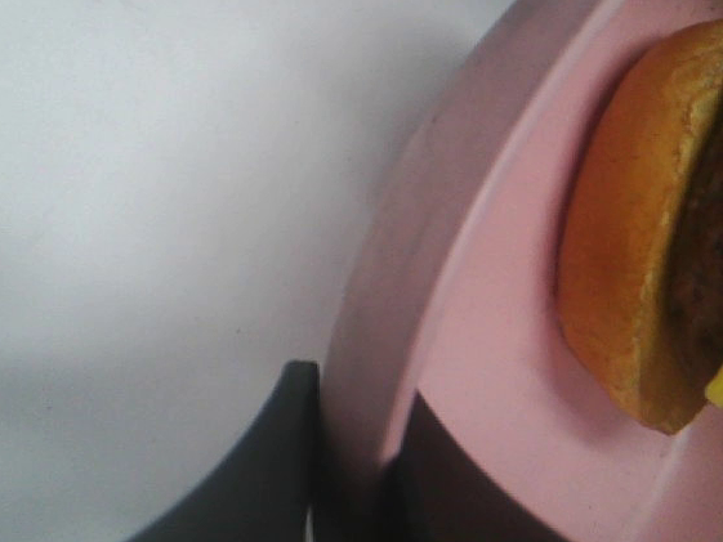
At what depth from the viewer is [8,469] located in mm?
163

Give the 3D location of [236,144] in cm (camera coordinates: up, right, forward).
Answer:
(3.6, -3.6, 18.2)

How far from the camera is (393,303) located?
0.283 ft

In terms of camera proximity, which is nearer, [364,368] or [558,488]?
[364,368]

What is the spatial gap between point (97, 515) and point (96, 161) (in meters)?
0.100

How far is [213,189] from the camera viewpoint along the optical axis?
0.180 meters

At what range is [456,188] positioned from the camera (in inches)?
3.28

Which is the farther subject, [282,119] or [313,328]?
[313,328]

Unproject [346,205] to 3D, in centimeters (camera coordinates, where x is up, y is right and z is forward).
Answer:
(2.2, -0.5, 21.2)

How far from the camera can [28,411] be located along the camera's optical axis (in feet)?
0.534

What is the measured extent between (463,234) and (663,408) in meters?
0.093

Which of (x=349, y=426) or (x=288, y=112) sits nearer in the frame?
(x=349, y=426)

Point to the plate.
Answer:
(446, 291)

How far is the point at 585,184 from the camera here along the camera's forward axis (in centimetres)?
14.9

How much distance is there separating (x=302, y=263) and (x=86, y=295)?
66 mm

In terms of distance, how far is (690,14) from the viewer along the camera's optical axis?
0.146 meters

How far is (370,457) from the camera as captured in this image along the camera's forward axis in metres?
0.085
